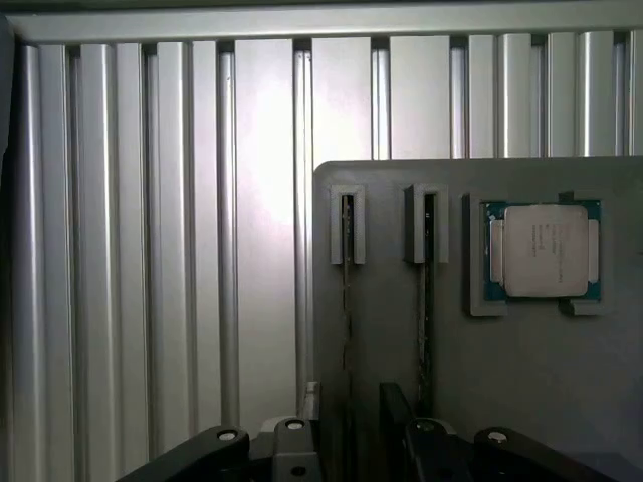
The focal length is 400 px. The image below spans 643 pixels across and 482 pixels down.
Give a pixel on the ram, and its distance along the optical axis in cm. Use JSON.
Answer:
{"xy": [346, 291], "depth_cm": 18.6}

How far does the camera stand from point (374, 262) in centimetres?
19.4

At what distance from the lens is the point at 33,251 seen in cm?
20.6

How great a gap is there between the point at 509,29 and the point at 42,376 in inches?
11.90

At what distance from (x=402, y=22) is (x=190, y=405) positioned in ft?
0.743

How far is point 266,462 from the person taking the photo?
0.090 m

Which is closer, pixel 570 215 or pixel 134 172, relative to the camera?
pixel 570 215

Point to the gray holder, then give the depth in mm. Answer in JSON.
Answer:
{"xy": [522, 402], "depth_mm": 193}

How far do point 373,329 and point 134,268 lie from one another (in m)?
0.127

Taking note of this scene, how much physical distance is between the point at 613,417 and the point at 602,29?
193mm

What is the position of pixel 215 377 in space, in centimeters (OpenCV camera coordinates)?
(-5.5, 6.9, 20.6)

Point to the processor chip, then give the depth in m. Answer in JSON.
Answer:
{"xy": [544, 250], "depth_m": 0.178}

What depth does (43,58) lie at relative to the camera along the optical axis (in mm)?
205

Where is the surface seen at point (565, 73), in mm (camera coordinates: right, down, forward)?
(124, -87, 198)

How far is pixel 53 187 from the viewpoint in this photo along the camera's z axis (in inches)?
8.11

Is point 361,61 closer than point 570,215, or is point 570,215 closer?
point 570,215

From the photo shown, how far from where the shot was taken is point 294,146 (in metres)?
0.205

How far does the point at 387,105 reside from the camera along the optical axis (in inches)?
7.96

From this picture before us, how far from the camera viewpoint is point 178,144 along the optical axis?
0.670 ft
